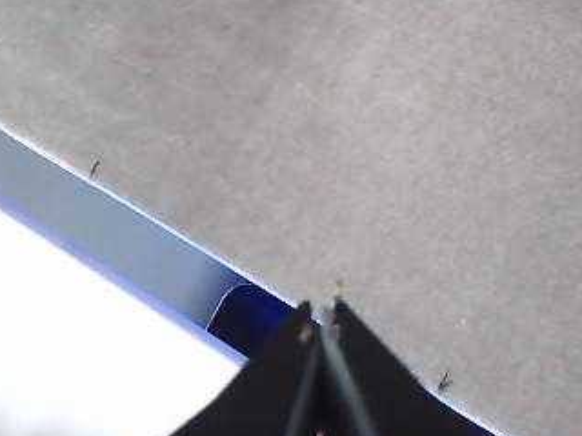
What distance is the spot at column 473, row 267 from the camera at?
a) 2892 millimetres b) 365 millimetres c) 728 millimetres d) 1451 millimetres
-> b
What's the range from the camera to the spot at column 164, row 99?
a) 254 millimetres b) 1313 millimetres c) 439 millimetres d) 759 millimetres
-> c
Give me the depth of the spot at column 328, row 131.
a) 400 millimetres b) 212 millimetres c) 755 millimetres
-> a
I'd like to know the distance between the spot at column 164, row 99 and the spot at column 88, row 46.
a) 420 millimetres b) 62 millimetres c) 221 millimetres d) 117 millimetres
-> b
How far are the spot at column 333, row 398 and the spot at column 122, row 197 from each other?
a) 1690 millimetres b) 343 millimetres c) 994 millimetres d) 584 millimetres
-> b
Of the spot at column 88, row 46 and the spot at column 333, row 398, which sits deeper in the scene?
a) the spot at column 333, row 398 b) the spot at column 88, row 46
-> b
